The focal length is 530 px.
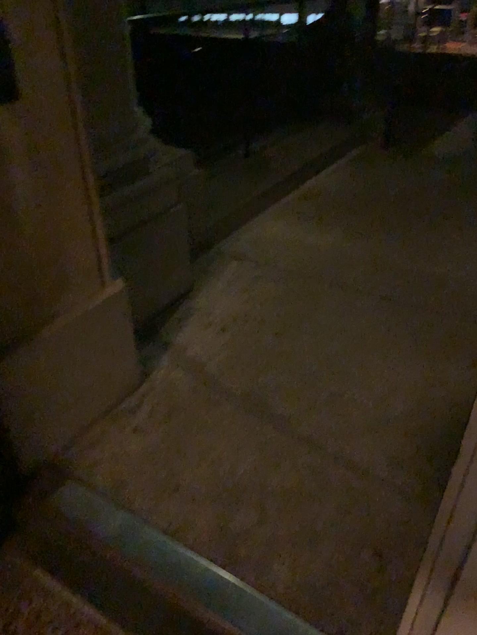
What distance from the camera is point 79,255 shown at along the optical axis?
1.69 meters

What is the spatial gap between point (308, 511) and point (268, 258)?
1694mm

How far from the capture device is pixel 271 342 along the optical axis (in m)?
2.38

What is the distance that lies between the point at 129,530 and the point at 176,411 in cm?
53

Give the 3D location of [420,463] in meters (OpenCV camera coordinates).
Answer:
(0.61, 0.52, 1.78)

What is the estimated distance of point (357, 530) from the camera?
1.57 metres

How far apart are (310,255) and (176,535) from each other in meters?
1.90

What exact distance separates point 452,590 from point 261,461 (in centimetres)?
114

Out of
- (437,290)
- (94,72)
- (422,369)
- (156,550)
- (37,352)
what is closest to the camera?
(156,550)

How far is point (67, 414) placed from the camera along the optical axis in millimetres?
1812

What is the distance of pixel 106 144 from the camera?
6.86ft

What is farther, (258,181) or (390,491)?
(258,181)

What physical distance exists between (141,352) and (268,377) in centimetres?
57

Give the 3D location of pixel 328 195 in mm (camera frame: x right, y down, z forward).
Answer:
(664, -843, 3879)

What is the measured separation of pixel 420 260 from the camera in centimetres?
302

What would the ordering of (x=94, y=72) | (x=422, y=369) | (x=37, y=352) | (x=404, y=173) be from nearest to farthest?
(x=37, y=352) → (x=94, y=72) → (x=422, y=369) → (x=404, y=173)

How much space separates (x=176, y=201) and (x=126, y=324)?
2.82ft

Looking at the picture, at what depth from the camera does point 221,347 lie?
2.36m

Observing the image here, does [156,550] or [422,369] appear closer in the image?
[156,550]

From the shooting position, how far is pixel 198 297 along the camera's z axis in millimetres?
2701

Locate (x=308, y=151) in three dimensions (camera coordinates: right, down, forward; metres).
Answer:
(0.58, -1.32, 4.37)

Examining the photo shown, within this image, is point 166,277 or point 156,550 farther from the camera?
point 166,277

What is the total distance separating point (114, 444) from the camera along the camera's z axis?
6.15ft
